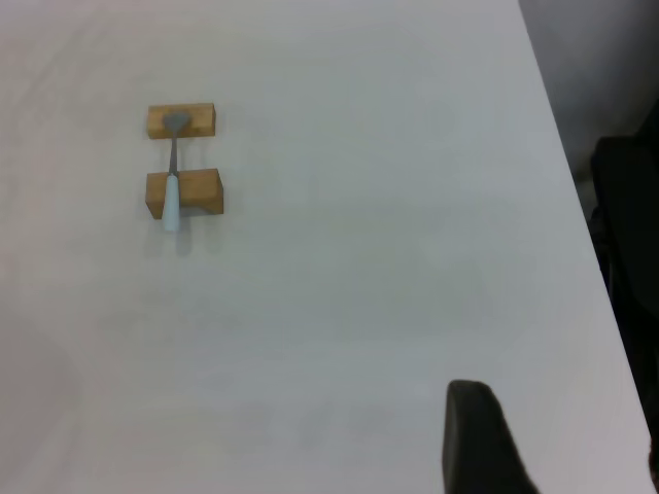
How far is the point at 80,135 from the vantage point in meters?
0.615

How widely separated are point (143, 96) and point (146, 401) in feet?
1.037

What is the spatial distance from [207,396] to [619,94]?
37.51 inches

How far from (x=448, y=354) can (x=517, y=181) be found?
0.617 feet

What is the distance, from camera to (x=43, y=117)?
0.625 metres

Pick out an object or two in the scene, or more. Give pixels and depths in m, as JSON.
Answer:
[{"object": "spoon", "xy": [172, 180], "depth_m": 0.539}]

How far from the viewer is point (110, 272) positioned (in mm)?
543

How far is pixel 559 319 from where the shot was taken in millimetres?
524

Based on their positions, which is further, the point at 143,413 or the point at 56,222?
the point at 56,222

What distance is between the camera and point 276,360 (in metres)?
0.505

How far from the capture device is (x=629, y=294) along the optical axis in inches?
33.50

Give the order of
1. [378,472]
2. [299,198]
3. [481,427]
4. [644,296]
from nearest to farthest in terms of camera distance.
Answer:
1. [481,427]
2. [378,472]
3. [299,198]
4. [644,296]

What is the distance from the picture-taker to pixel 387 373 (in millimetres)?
501

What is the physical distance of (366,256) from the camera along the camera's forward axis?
55.1 centimetres

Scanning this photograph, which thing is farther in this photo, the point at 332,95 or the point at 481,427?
the point at 332,95

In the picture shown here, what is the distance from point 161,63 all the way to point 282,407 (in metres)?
0.388

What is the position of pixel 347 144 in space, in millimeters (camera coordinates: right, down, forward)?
(23, -105, 611)

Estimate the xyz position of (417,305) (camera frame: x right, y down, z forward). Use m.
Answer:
(0.079, 0.045, 0.529)
